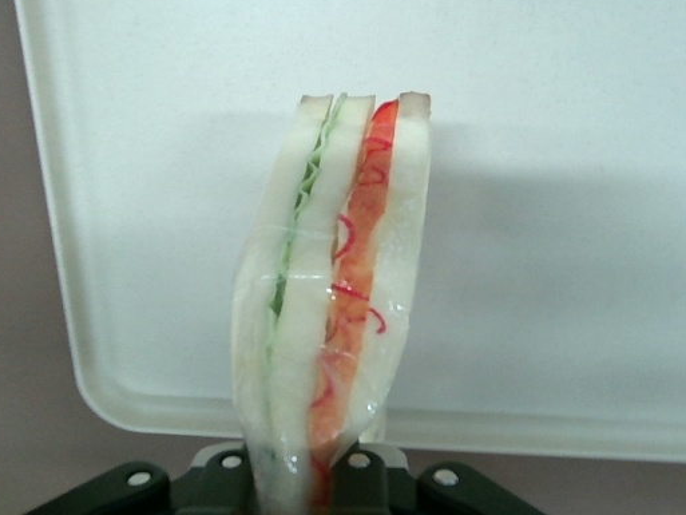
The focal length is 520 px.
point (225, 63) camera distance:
0.241 m.
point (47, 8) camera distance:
0.237 m.
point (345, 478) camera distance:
0.111 m.
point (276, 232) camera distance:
0.159 m.
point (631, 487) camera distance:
0.309 m.
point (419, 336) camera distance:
0.282 m.
